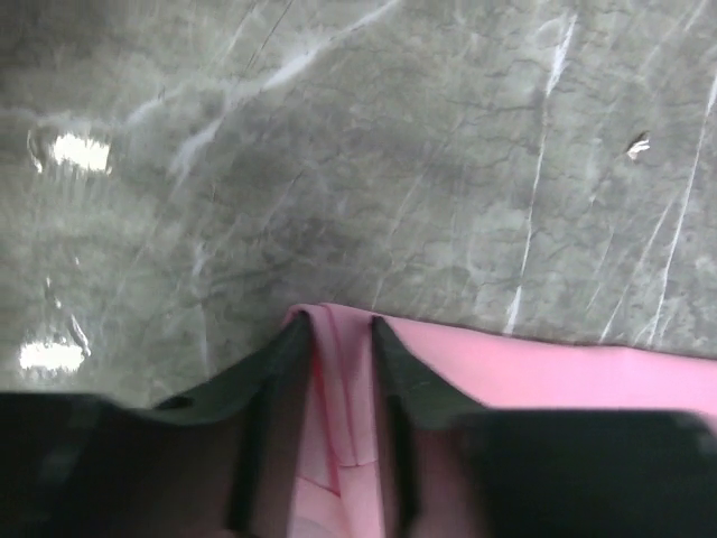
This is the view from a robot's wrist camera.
Horizontally, is the gripper to the left or right of the small pale scrap at (641, 142) in the frame?
Answer:
Left
Picture-wise, does getting the small pale scrap at (641, 142) to the pink cloth at (506, 372) require moving it down or up?
Answer:
Down
Which way across the photo must the small pale scrap at (641, 142) be dragged so that it reaches the pink cloth at (506, 372)? Answer right or left.
Answer:
Left
Is a 4 centimeters forward movement of the gripper going to undershoot the small pale scrap at (641, 142) with the fingertips?
Answer:
Yep
